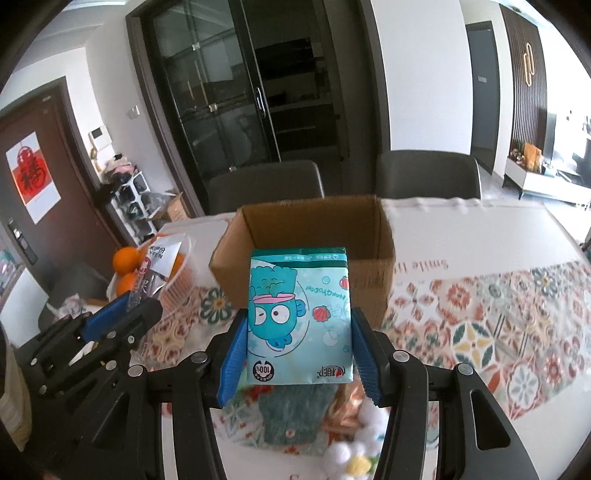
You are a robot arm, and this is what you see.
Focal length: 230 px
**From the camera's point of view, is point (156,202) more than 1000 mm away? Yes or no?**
yes

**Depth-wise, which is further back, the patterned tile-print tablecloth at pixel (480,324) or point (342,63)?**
point (342,63)

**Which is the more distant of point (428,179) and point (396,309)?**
point (428,179)

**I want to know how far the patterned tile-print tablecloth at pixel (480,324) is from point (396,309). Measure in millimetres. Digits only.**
162

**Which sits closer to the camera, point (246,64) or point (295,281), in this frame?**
point (295,281)

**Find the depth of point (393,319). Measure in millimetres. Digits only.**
337

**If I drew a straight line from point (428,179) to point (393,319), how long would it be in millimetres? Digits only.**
476

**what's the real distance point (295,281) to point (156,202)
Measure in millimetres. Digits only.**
1836

